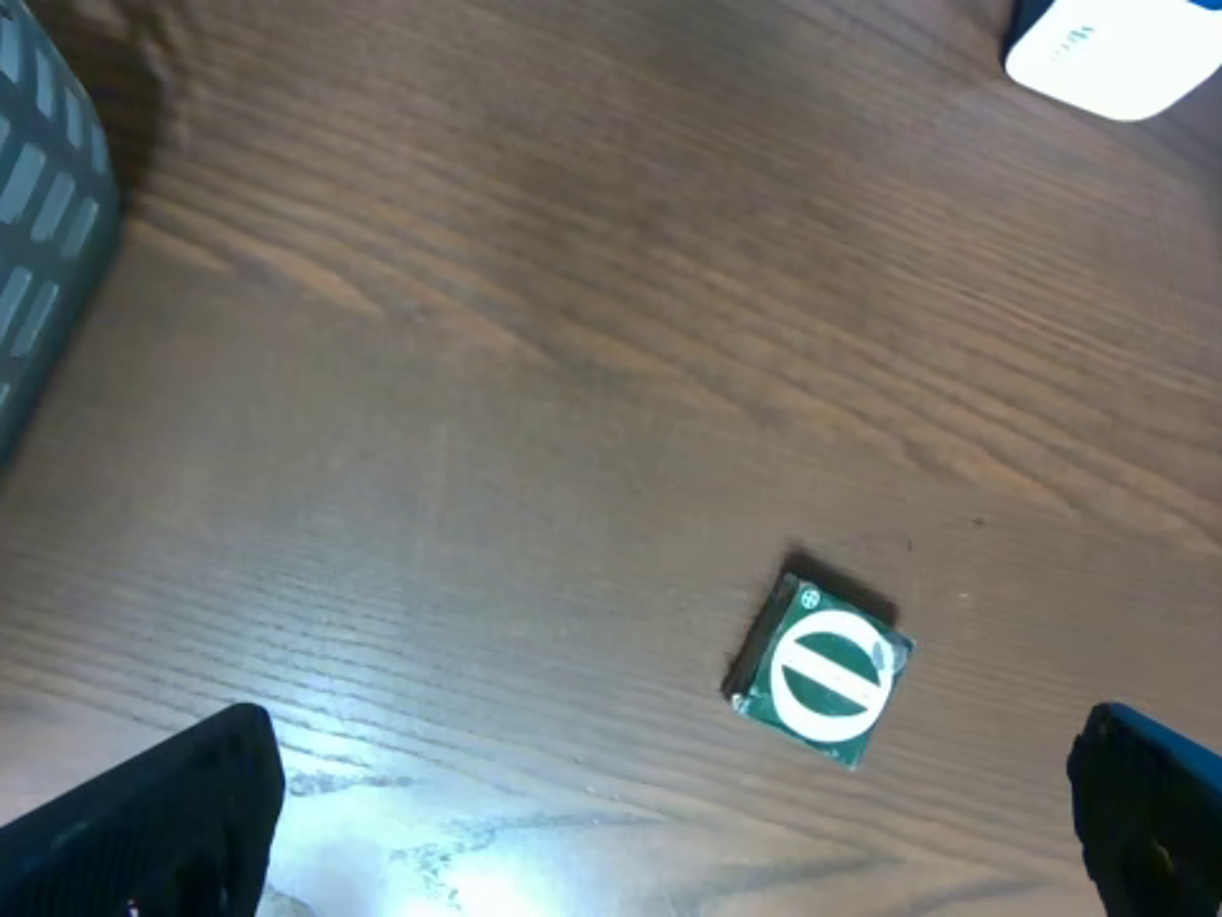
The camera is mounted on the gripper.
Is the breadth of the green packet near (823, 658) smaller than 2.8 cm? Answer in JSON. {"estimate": false}
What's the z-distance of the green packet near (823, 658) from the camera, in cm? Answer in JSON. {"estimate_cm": 35.4}
